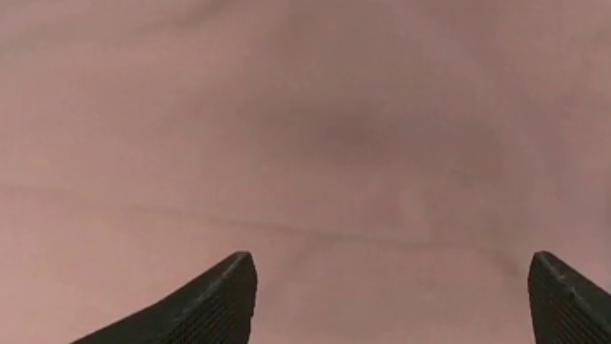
Query: For alignment with the pink cloth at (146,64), is a left correction of the hand required?
Result: Yes
Query: how far do I still have to push forward to be even with the pink cloth
Result: 9.5 cm
